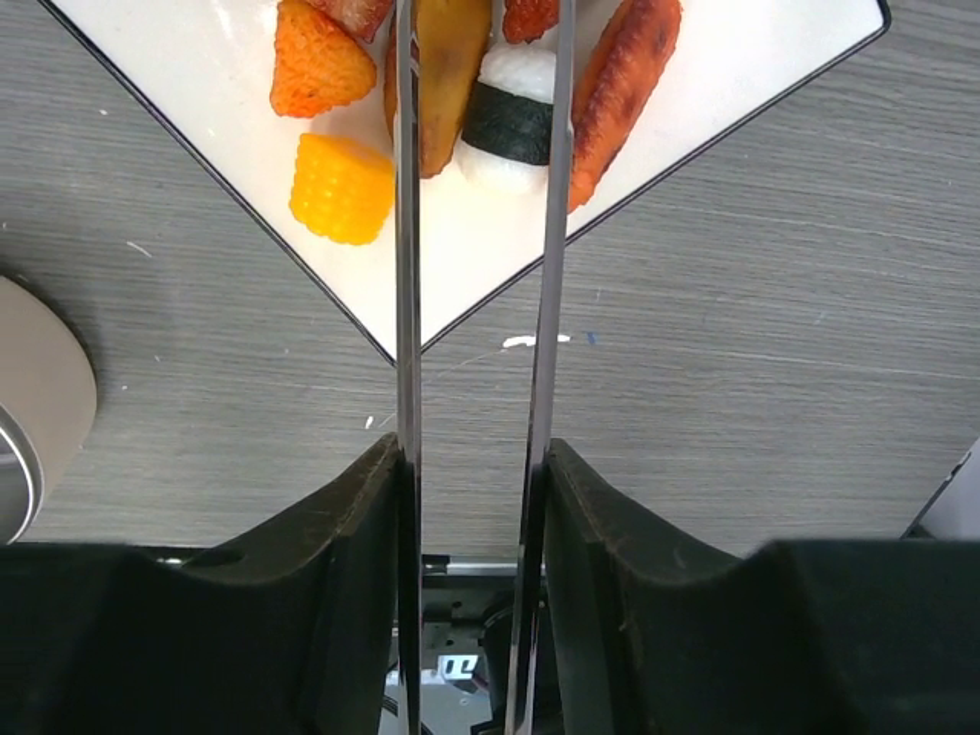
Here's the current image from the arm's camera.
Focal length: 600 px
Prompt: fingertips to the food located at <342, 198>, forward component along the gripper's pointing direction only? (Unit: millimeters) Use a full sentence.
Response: The along-axis distance from the fingertips to the food located at <342, 198> works out to 84 millimeters.

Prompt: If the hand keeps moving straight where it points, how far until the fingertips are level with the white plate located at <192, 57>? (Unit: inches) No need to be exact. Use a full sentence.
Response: Along where the gripper points, the separation between its tips and the white plate located at <192, 57> is 5 inches.

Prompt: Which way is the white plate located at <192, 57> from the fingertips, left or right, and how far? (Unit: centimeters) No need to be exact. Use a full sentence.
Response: The sideways correction needed to align the end effector with the white plate located at <192, 57> is 9 centimeters to the left.

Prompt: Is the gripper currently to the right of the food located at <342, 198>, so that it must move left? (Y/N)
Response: Y

